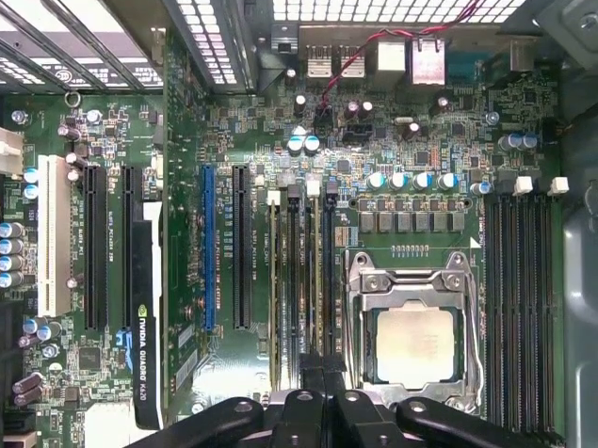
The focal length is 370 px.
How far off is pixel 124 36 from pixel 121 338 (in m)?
0.14

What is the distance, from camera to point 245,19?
158 millimetres

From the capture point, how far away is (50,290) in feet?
0.63

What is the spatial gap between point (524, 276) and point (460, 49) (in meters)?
0.13

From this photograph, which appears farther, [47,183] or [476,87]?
[476,87]

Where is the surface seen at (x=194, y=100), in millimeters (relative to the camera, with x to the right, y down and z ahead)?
(-50, -59, 178)

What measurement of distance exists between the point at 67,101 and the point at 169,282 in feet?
0.46

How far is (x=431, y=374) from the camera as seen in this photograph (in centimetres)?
20.6

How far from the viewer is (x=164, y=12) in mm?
134

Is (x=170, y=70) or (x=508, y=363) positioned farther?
(x=508, y=363)

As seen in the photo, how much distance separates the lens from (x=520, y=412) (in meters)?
0.21

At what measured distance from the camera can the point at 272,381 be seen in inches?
7.89

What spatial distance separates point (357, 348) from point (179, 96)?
158mm

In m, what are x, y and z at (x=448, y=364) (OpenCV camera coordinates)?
(0.083, 0.078, 0.206)

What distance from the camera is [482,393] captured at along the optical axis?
21.1 cm

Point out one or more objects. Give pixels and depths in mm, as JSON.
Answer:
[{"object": "CPU socket", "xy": [416, 346], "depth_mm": 205}, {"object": "black card", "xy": [149, 318], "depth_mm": 140}]

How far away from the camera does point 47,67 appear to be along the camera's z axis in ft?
0.60

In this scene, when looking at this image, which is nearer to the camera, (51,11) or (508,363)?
(51,11)
